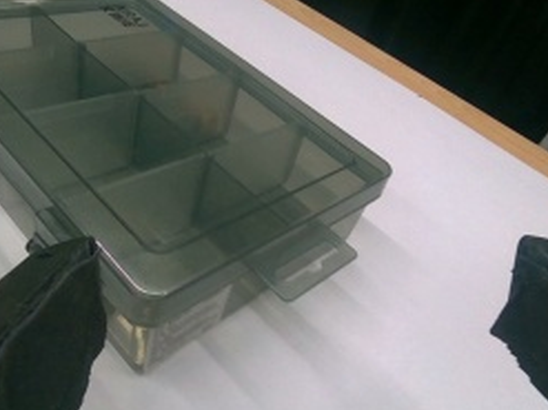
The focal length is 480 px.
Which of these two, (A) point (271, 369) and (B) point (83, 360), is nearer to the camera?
(B) point (83, 360)

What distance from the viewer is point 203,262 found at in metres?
0.145

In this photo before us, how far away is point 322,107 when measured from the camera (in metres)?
0.345

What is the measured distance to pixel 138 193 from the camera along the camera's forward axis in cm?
17.2

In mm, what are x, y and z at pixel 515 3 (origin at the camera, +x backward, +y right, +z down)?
(-1816, 884, -738)

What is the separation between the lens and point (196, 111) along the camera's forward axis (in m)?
0.249

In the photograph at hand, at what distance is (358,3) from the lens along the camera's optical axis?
1492mm

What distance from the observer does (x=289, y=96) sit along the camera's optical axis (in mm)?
246

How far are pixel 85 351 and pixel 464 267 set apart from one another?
0.718ft

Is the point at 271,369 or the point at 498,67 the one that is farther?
the point at 498,67

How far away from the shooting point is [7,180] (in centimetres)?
16.5

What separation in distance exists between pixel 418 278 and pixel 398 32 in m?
1.427

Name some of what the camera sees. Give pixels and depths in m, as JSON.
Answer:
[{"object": "box", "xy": [125, 129], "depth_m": 0.219}]

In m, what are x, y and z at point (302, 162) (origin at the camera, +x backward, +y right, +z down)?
(-0.207, 0.012, -0.018)

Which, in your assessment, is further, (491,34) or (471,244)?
(491,34)

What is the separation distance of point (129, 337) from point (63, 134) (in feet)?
0.309

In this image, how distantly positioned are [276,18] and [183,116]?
247mm

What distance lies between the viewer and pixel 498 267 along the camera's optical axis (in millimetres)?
262
